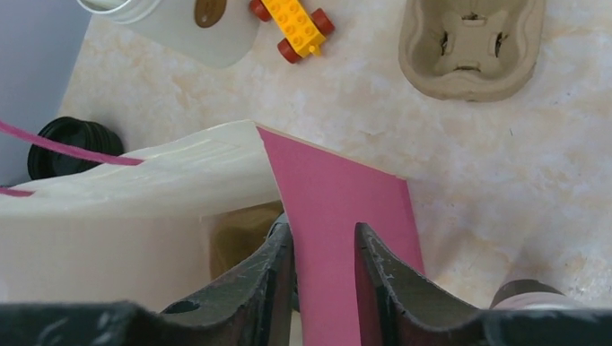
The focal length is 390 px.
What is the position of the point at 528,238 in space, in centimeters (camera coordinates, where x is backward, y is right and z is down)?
(-33.0, 19.9, 5.9)

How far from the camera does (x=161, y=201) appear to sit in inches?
11.08

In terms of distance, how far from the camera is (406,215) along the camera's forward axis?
13.03 inches

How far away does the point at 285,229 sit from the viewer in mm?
133

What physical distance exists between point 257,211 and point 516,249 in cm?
25.2

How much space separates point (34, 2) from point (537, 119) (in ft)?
2.177

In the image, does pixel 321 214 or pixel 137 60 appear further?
pixel 137 60

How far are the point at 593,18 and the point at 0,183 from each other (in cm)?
81.7

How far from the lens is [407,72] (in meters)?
0.314

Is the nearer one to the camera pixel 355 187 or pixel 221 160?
pixel 221 160

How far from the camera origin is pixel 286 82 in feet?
1.448

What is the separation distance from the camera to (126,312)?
0.115 feet

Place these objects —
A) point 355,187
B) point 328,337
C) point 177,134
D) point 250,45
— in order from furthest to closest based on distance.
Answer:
point 177,134
point 250,45
point 355,187
point 328,337

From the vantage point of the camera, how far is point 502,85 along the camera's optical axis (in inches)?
10.99

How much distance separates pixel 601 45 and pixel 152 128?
504 mm

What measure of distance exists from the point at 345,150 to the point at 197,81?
0.216 m

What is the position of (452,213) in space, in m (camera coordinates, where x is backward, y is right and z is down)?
(-0.359, 0.140, 0.039)

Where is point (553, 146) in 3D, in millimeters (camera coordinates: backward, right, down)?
(-325, 218, -23)

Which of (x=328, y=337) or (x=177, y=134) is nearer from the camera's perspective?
(x=328, y=337)

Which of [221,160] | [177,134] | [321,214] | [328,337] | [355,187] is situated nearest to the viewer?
[328,337]

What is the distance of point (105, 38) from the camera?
569 millimetres

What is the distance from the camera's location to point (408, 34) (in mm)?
313

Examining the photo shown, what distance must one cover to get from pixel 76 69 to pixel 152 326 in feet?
2.170
